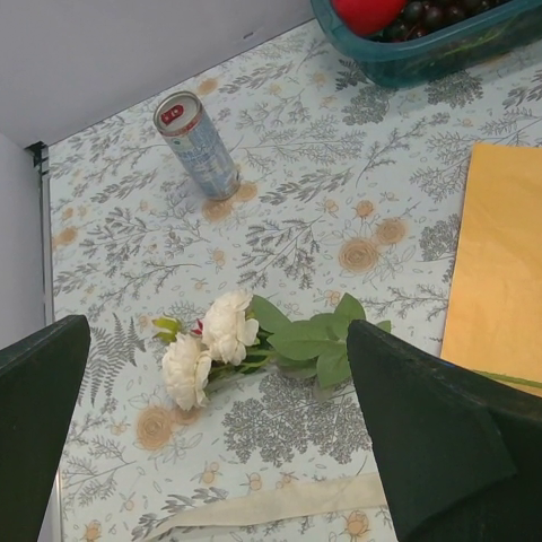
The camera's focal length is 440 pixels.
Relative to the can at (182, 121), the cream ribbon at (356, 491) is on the right in the image.
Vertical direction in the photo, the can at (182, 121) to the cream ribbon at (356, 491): down.
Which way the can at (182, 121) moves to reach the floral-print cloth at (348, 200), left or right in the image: right.
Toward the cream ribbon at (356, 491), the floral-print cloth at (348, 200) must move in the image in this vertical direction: down.
